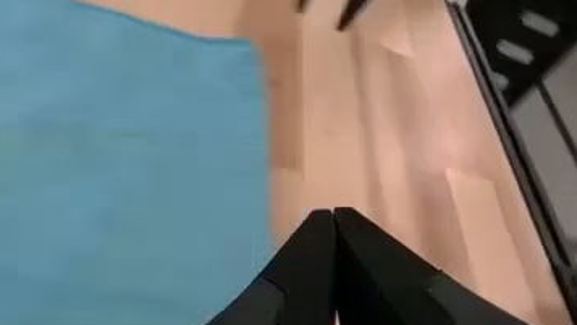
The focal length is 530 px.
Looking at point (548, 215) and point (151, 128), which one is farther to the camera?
point (548, 215)

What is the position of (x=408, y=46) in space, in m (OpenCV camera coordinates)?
(0.087, -0.085, 0.378)

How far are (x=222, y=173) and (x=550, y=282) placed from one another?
7.05 inches

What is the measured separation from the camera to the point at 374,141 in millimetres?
284

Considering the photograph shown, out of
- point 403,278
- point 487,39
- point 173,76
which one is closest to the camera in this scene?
point 403,278

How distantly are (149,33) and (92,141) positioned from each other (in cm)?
8.3

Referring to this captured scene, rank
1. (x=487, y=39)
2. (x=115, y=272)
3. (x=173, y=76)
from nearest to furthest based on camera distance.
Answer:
(x=115, y=272), (x=173, y=76), (x=487, y=39)

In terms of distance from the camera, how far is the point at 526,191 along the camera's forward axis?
1.036ft

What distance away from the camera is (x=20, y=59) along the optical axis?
21.5 centimetres

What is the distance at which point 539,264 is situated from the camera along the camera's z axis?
0.907 ft

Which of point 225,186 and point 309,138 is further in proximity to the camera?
point 309,138

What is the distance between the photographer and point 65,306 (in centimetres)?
15.9

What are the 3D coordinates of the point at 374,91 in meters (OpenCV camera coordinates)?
(0.052, -0.043, 0.318)

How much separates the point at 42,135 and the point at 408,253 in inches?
6.29

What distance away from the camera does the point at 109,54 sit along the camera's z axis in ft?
0.789

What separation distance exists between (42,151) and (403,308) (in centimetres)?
16.5

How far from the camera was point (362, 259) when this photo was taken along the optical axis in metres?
0.081

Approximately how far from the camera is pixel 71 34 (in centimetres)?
23.8

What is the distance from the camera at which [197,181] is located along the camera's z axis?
0.213m

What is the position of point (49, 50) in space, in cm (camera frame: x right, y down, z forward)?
(-10.5, -4.9, 22.5)

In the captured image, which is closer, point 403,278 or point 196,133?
point 403,278

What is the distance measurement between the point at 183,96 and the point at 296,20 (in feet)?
0.398
